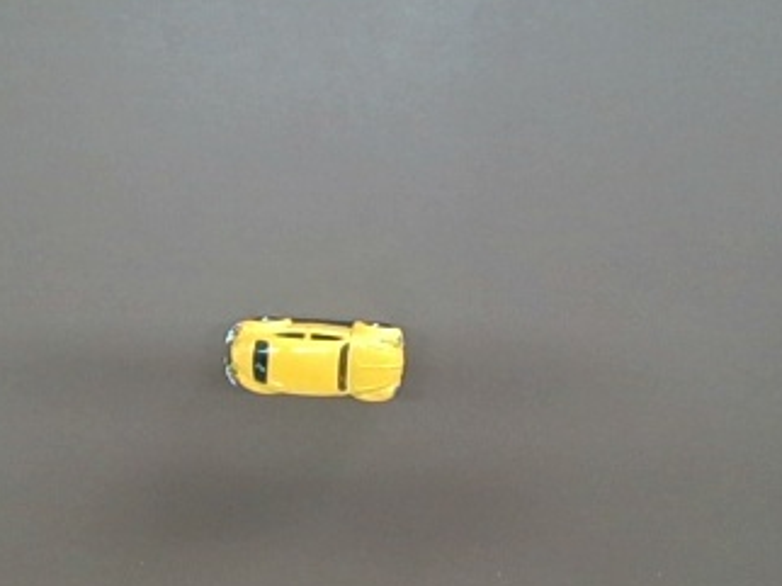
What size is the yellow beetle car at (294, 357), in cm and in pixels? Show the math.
Real size ≈ 10.7 cm
Endpoints: (226, 354), (403, 362)
Apparent size = √((403 - 226)² + (362 - 354)²) = 177 px
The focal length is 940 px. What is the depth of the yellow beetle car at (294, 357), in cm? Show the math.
Depth = focal length × real size / apparent size = 940 × 10.7 / 177 = 56.8 cm
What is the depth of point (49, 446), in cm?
60.8
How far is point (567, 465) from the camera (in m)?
0.604
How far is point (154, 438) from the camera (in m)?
0.607
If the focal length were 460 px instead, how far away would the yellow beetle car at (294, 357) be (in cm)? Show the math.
Depth = focal length × real size / apparent size = 460 × 10.7 / 177 = 27.8 cm
